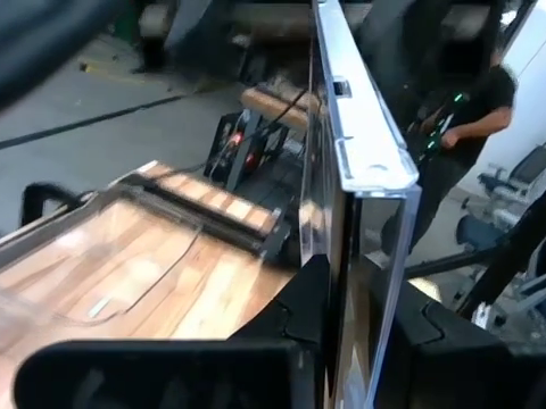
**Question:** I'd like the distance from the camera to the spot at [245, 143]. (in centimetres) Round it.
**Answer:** Depth: 219 cm.

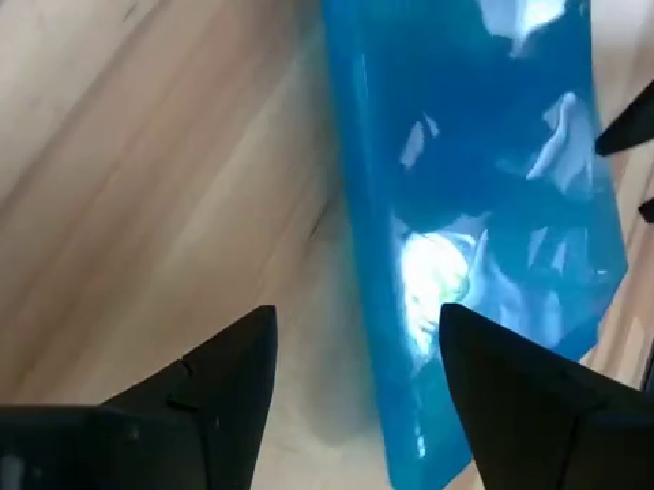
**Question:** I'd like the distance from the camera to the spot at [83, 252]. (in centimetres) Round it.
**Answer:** Depth: 10 cm.

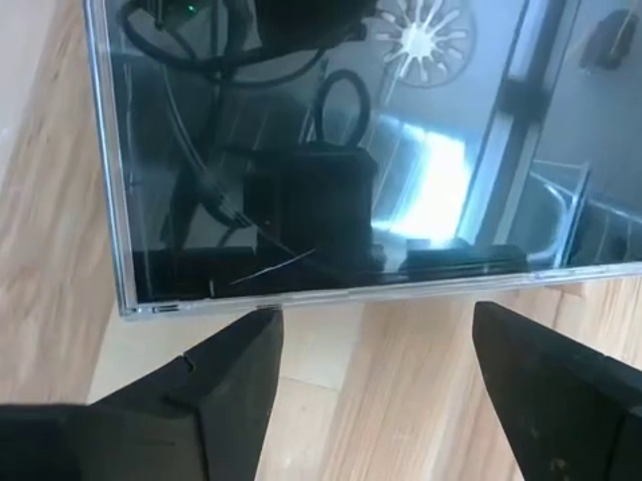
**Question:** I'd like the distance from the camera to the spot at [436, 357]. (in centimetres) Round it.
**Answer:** Depth: 16 cm.

